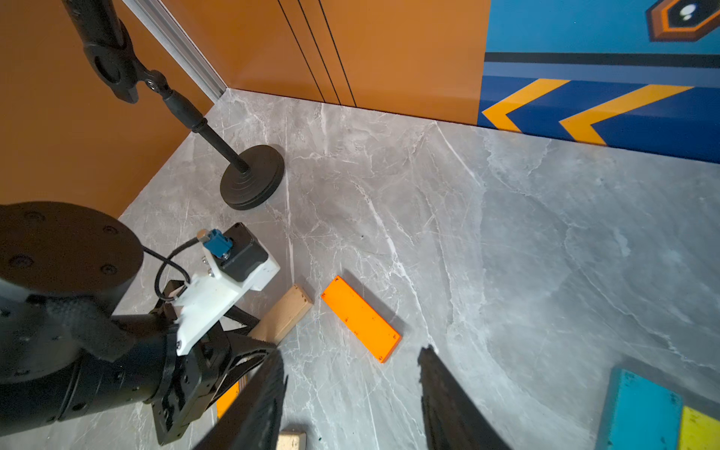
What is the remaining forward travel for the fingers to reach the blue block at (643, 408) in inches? 1.4 inches.
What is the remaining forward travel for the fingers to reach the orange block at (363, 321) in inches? 4.6 inches.
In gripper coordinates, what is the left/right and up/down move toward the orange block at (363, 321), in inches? 0.4 inches right and 4.2 inches down.
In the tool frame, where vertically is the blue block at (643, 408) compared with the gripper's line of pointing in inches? 3.5 inches down.
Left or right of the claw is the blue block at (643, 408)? Right.
